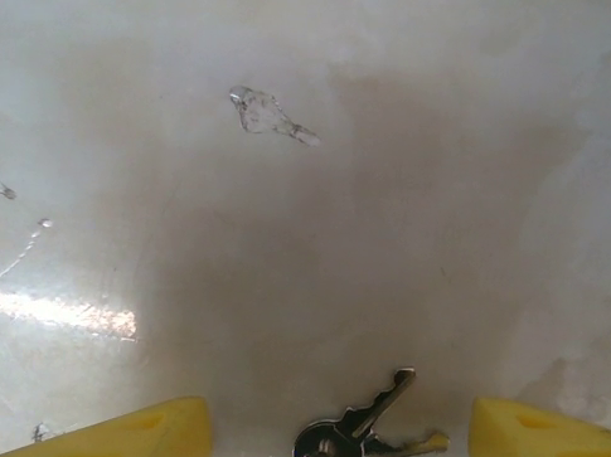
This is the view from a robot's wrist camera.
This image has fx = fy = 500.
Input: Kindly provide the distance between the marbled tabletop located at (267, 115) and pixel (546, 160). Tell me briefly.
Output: The distance of the marbled tabletop located at (267, 115) from pixel (546, 160) is about 50 mm.
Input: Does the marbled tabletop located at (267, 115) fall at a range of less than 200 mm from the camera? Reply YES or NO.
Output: YES
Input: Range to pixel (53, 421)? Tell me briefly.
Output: The estimated depth of pixel (53, 421) from the camera is 101 mm.
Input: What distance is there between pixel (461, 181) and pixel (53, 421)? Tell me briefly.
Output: The actual distance between pixel (461, 181) and pixel (53, 421) is close to 92 mm.
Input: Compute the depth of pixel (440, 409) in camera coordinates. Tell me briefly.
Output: The camera is separated from pixel (440, 409) by 97 mm.
